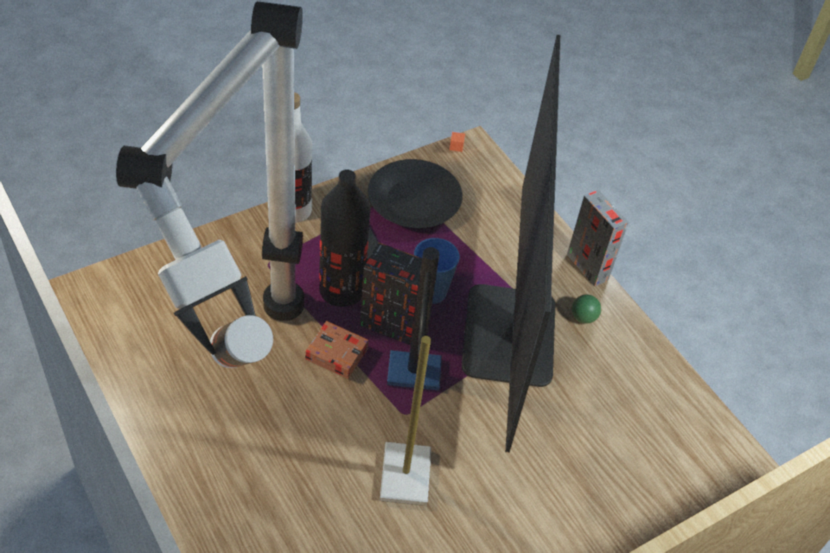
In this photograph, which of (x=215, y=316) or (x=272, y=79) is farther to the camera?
(x=215, y=316)

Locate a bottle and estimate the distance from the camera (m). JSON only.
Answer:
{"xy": [343, 242], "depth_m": 1.924}

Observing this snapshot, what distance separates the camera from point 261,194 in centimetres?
316.8

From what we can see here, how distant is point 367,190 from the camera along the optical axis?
223.6cm

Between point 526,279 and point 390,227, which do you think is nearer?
point 526,279

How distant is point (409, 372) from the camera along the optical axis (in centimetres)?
196.5

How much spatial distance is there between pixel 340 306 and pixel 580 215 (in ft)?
1.631

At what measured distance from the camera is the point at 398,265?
1915 mm

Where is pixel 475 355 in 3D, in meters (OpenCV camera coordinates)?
(0.111, 0.147, 2.008)

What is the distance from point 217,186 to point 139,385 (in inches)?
52.78

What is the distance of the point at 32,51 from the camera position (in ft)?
11.437

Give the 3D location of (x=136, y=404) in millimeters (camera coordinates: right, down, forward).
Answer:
(-488, 225, 1894)

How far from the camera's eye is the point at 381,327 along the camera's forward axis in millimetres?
2018

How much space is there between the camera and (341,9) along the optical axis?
3.754m

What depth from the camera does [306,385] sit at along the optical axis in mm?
1948

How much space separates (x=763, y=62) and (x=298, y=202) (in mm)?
2240

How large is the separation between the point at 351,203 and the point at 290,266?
170 millimetres

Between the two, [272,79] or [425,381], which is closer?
[272,79]
